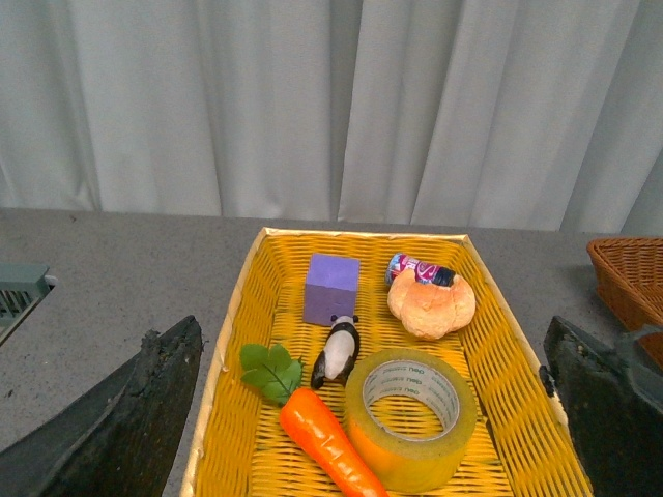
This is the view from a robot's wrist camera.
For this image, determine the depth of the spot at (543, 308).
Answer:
54.8 centimetres
